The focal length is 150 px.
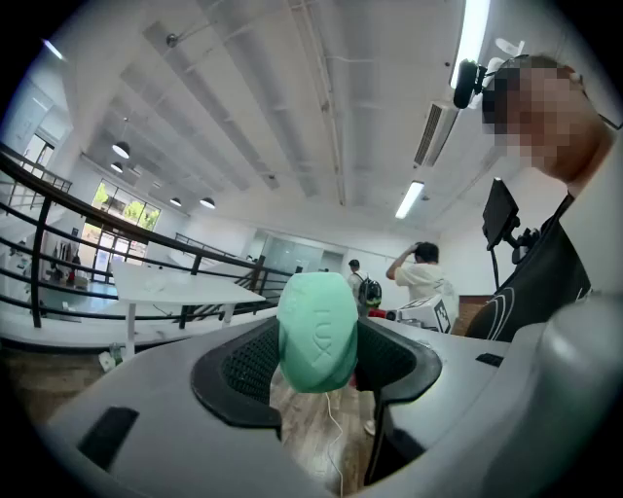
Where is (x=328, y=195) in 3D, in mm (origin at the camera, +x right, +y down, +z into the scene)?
(489, -1824, 4821)

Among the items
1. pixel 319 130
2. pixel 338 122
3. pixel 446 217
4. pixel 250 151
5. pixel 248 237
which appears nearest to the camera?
pixel 338 122

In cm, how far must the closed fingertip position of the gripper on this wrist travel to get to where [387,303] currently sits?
440.9

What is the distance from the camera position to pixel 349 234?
4462mm

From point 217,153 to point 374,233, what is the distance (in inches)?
227.37

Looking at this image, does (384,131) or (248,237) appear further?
(248,237)

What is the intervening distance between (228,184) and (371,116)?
615.2 centimetres

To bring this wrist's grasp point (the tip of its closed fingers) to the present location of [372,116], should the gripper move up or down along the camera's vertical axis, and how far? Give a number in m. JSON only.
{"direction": "up", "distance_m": 2.226}

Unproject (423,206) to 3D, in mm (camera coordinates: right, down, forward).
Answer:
(2833, -1084, 3219)

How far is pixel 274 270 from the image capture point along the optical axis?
3099mm

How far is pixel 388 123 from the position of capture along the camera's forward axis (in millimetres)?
1840

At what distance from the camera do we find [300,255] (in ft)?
22.852

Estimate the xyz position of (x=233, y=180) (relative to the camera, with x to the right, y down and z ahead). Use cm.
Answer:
(-319.3, -269.6, 508.8)

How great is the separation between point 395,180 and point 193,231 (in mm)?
8895

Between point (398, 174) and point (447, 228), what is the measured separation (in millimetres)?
2319

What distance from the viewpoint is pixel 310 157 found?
3.371 metres

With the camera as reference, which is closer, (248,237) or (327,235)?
(327,235)

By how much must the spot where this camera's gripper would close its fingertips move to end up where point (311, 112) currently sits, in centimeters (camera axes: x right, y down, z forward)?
(-6.6, -259.6, 205.2)

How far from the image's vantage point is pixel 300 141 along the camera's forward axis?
2.973 m

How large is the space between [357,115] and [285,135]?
174.3 cm

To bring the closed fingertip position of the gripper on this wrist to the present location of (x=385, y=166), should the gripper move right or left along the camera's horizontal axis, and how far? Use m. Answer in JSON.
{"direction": "right", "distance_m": 1.549}

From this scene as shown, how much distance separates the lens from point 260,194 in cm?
568.1

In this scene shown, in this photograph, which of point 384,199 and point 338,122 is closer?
point 338,122

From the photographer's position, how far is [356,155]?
2.766 meters

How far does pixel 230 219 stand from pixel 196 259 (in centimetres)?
511.1

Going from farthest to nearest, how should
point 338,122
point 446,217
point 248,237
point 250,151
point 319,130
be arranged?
point 248,237 → point 250,151 → point 446,217 → point 319,130 → point 338,122

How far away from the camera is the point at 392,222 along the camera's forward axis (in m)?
4.208
